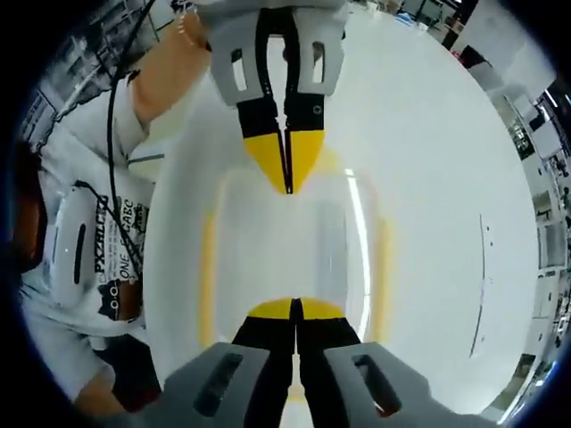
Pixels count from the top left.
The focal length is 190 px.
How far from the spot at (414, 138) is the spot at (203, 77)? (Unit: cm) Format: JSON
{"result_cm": 42.6}

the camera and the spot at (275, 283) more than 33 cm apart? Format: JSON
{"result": false}

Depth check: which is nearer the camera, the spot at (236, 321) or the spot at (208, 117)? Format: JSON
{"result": "spot at (236, 321)"}

